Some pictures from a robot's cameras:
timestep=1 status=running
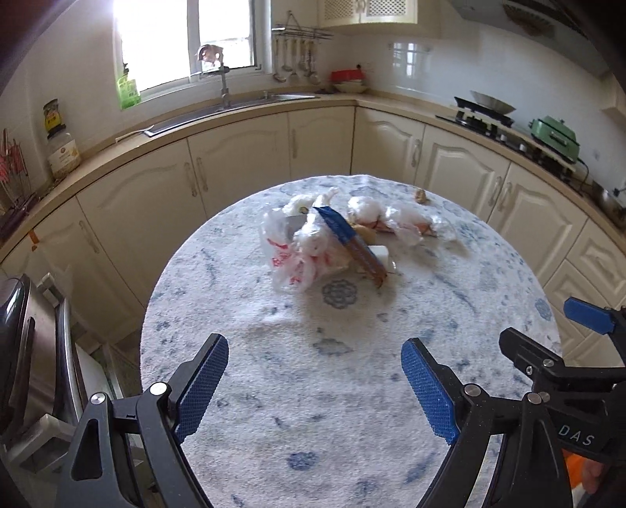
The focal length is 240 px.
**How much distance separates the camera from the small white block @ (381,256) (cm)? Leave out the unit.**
29.0

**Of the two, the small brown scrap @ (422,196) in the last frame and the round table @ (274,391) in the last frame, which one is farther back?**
small brown scrap

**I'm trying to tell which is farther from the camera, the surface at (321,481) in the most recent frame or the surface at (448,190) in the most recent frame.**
surface at (448,190) in the most recent frame

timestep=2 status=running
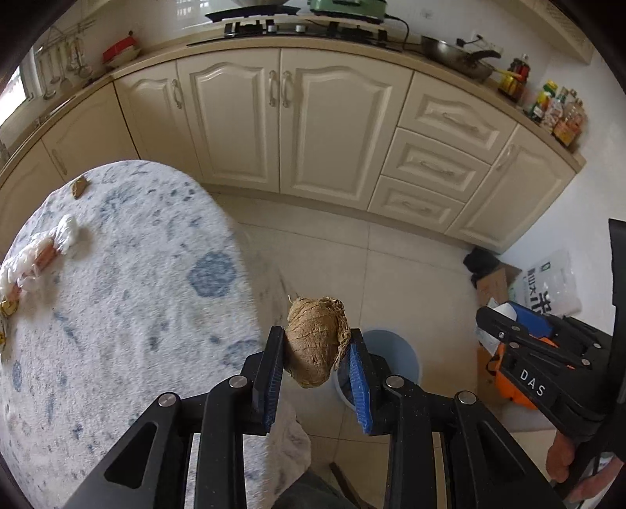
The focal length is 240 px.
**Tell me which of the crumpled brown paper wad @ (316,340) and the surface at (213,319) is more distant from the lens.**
surface at (213,319)

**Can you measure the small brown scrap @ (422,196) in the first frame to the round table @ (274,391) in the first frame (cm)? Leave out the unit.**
41.2

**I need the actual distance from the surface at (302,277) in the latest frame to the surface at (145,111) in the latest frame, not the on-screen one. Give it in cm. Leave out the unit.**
108.4

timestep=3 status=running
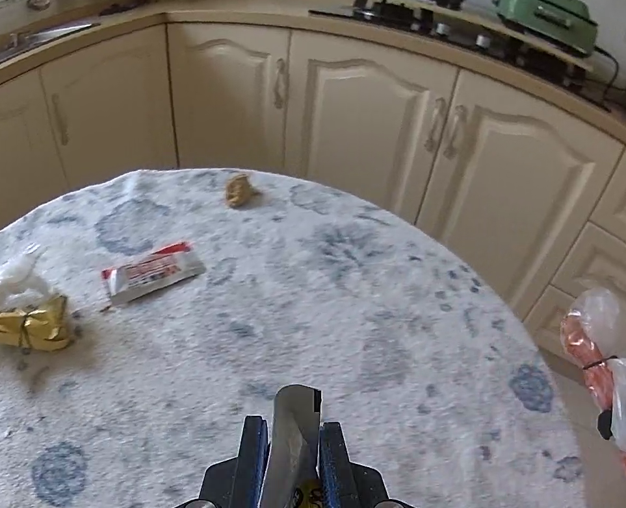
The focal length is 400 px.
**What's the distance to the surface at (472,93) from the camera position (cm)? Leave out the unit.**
79.5

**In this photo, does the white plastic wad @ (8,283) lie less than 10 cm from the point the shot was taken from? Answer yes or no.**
No

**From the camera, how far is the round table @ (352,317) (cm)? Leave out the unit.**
29.6

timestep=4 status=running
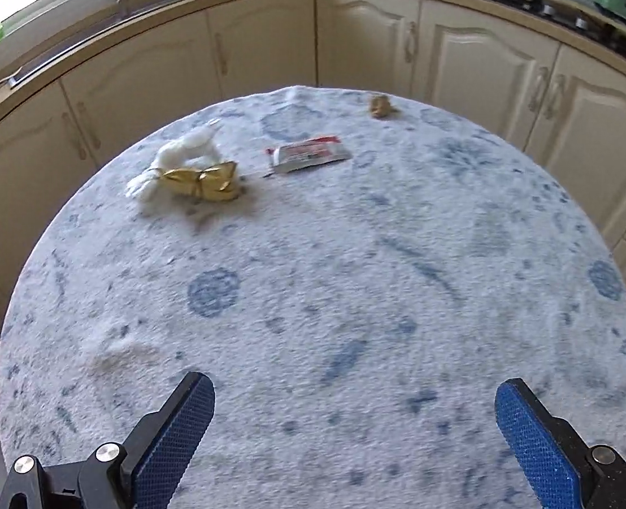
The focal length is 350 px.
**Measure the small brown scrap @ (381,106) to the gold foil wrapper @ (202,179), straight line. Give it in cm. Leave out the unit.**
23.9

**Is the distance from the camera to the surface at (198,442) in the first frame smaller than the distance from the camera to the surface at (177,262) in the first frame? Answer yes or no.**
Yes

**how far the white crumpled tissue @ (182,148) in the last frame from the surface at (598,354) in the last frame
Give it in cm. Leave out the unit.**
43.0

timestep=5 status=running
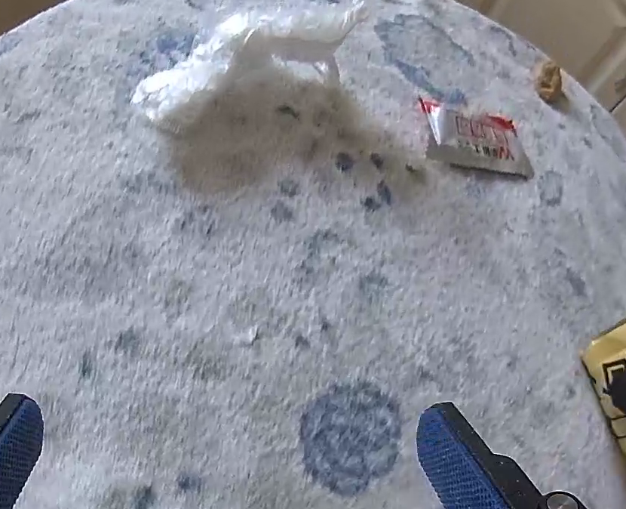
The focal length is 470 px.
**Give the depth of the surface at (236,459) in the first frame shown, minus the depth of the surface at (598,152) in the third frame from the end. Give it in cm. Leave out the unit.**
-56.4

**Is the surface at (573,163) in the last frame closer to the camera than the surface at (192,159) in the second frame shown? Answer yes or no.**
Yes

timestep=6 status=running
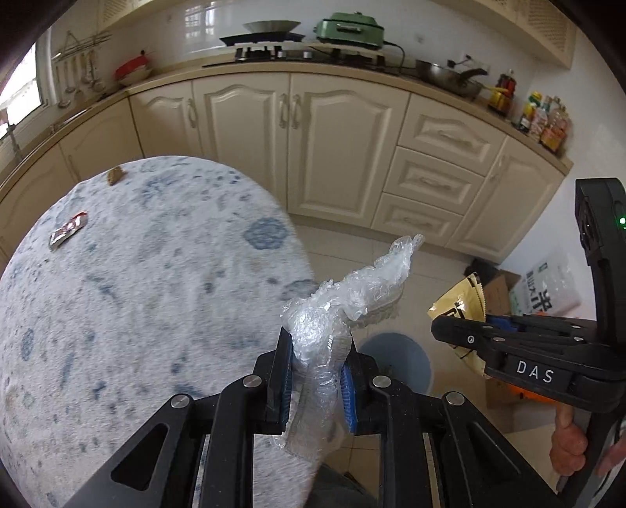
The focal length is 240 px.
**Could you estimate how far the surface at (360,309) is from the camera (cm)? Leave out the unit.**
9.9

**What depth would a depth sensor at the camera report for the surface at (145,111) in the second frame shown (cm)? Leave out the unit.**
72.2

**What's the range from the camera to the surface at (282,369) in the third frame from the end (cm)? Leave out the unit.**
22.7

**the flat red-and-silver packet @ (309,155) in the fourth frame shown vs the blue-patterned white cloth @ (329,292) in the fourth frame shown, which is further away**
flat red-and-silver packet

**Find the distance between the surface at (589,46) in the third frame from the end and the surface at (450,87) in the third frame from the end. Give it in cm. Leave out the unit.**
46.0

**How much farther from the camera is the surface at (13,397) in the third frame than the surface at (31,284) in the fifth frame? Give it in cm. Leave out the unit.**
6.2

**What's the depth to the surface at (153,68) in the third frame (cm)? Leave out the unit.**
102.5

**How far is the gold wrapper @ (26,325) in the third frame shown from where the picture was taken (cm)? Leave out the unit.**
22.1

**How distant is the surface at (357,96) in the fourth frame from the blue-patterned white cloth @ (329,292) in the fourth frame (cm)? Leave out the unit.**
31.2

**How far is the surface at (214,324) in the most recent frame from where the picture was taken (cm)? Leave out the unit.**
16.9

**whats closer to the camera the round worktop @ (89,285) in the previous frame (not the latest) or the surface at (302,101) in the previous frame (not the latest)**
round worktop @ (89,285) in the previous frame (not the latest)

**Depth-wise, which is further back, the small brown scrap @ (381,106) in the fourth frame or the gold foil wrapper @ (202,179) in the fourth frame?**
small brown scrap

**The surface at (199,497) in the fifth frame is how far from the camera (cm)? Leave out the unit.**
13.1

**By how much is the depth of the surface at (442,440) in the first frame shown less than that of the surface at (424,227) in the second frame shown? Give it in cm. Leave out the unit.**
90.7

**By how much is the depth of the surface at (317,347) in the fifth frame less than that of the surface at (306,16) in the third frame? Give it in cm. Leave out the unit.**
69.3

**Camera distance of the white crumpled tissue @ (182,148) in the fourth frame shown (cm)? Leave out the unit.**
33.3

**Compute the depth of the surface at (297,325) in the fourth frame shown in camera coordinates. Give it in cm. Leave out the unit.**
24.8

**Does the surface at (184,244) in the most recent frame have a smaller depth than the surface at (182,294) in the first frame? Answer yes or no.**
Yes

